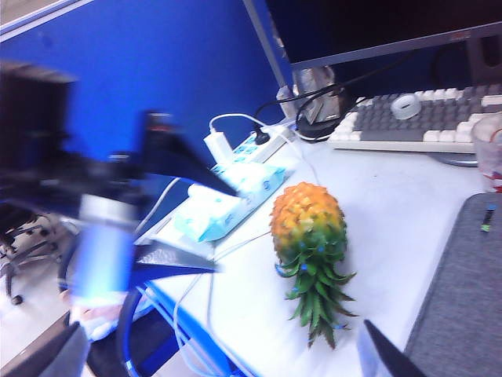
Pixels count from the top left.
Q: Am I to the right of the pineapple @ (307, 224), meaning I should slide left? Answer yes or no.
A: No.
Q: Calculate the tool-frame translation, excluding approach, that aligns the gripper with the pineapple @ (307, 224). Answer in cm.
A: 6.7 centimetres to the right / 18.4 centimetres down.
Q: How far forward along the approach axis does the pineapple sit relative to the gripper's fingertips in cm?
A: 28.7 centimetres.
